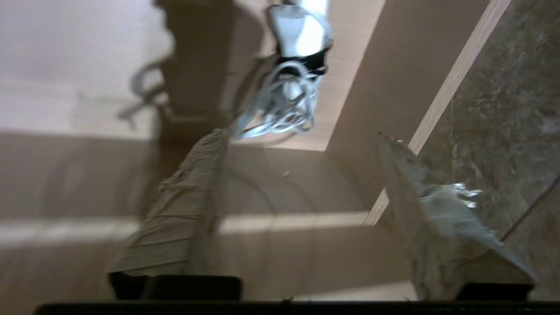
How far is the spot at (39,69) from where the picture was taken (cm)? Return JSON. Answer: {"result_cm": 24.7}
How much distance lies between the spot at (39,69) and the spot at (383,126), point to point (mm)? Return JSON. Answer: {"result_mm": 327}
